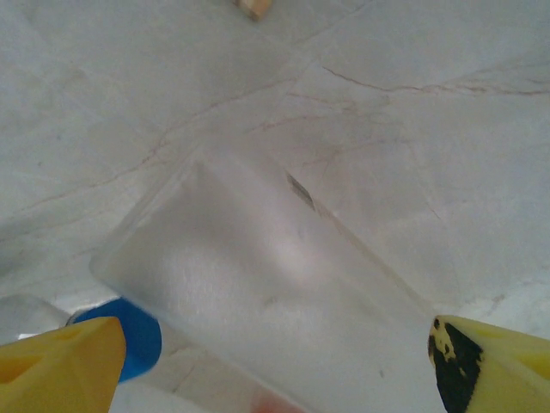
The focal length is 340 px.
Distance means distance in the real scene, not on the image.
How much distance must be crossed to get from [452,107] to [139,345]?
157 mm

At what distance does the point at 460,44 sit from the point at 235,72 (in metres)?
0.089

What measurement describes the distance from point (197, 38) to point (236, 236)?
7.9cm

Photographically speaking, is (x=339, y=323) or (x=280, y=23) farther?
(x=339, y=323)

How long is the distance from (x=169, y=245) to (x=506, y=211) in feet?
0.516

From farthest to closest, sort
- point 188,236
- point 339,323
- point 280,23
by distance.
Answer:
point 339,323
point 188,236
point 280,23

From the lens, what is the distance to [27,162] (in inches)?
5.13

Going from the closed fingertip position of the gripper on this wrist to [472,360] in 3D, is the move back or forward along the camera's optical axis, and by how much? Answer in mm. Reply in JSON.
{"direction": "back", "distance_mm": 18}

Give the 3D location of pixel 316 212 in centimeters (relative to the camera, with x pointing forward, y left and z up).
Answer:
(14.9, -2.0, -0.2)

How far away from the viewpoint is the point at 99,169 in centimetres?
13.4

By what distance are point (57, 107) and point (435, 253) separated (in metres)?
0.174

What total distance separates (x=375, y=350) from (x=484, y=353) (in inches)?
4.69

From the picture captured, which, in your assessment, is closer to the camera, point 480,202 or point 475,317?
point 480,202

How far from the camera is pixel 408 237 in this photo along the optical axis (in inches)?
6.24

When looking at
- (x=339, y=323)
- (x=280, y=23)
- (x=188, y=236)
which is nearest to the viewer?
(x=280, y=23)

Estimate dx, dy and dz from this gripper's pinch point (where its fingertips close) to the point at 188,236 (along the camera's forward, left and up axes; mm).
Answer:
(54, 37, 23)

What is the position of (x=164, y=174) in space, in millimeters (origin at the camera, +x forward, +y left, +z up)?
(137, 43, 14)

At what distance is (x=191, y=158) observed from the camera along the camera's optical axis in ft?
0.446

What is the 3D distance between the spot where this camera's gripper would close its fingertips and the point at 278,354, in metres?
0.091

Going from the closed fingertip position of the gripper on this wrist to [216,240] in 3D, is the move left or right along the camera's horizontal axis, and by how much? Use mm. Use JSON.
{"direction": "left", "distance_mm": 25}

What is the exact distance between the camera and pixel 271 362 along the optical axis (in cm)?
17.6

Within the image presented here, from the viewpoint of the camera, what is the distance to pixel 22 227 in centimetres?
13.9

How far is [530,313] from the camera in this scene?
18.2 cm

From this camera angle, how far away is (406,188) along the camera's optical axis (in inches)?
5.90

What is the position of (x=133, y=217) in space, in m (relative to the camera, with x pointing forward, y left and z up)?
(0.142, 0.058, -0.004)

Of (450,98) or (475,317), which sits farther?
(475,317)

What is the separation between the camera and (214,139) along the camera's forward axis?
134 mm
